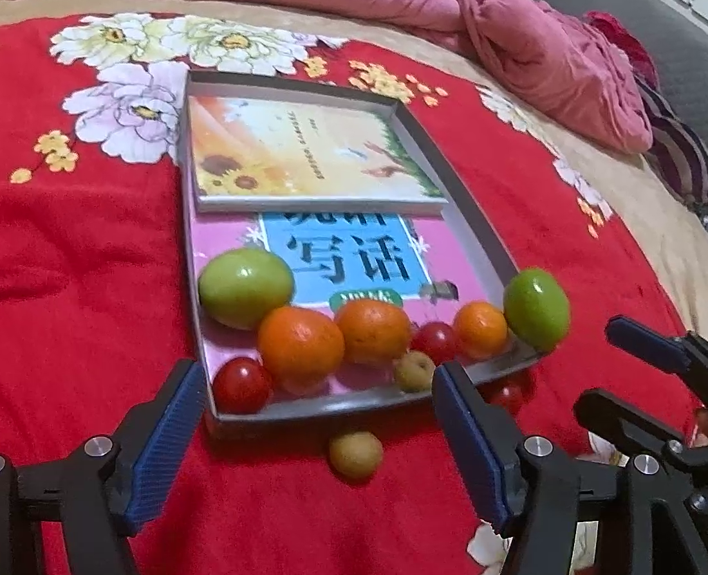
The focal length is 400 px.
Question: Where in the image do you see a large green fruit, and how far from the camera (in metres)?
Answer: [246, 289], 0.186 m

Question: how far away is point [228, 491] from the camera in this shot
Answer: In this image, the depth of point [228, 491] is roughly 0.157 m.

Question: From the camera, how far is the small brownish fruit @ [413, 370]?
Answer: The distance from the camera to the small brownish fruit @ [413, 370] comes out to 0.197 m.

Question: Locate a shallow grey tray and estimate the distance from the camera (metres).
Answer: [466, 202], 0.323 m

Question: What depth does the camera see the smaller orange at?
Answer: From the viewpoint of this photo, the smaller orange is 0.237 m away.

Question: Looking at this photo, what's the depth of point [602, 295]?
Answer: The picture puts point [602, 295] at a depth of 0.364 m.

